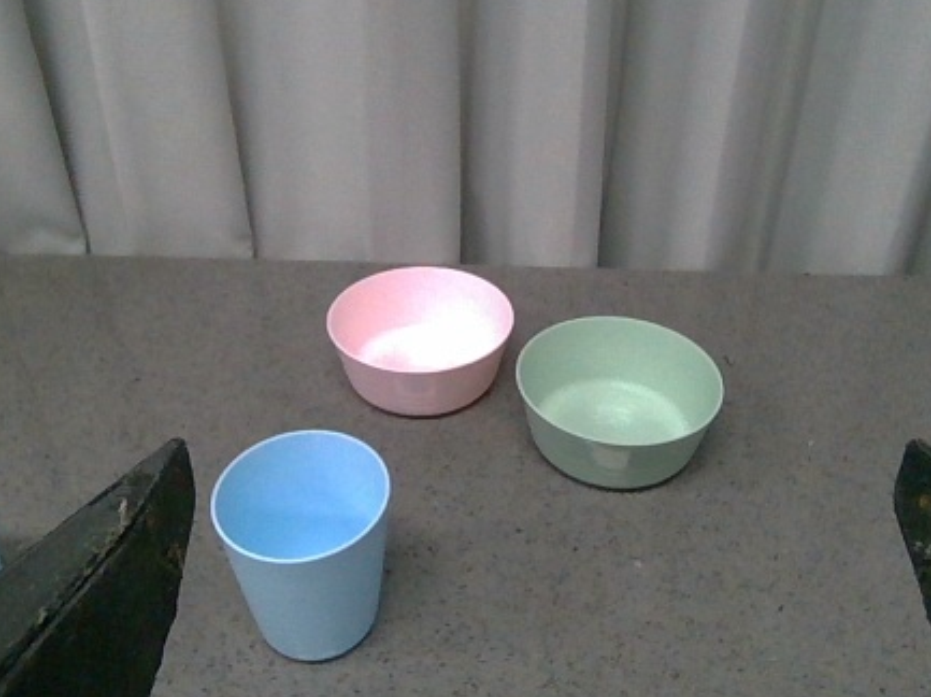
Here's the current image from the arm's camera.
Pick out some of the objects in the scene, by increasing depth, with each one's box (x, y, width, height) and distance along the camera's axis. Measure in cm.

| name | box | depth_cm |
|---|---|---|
| blue cup | [211, 430, 180, 230] | 41.6 |
| green bowl | [516, 316, 209, 172] | 54.3 |
| pink bowl | [327, 267, 187, 150] | 60.1 |

